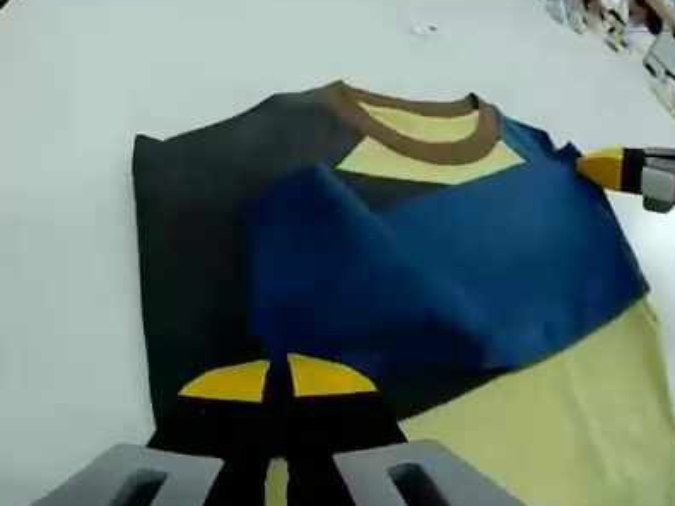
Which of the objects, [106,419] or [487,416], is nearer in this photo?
[106,419]

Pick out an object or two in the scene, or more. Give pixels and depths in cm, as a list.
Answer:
- shirt (431, 267): 16.7 cm
- white table (55, 96): 16.1 cm

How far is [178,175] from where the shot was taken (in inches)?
6.06

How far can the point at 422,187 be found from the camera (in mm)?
197

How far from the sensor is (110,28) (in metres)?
0.207

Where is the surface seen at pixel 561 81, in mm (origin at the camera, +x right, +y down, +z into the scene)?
(330, -217, 398)

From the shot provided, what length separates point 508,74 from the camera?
335 millimetres

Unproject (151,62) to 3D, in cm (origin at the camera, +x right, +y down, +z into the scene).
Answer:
(-12.4, -12.8, 19.7)

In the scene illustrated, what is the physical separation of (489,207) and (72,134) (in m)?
0.246

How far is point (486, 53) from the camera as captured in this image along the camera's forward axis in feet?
1.140

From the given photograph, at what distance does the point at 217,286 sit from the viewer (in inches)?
5.41

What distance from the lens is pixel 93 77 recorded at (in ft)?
0.580

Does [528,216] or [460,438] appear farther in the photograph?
[528,216]

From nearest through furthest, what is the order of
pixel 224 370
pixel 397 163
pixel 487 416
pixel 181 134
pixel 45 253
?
pixel 224 370
pixel 45 253
pixel 487 416
pixel 181 134
pixel 397 163

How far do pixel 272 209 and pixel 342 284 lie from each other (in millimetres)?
44

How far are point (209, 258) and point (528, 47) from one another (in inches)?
21.37

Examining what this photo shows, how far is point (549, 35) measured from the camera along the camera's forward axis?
0.539m

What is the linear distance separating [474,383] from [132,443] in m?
0.142
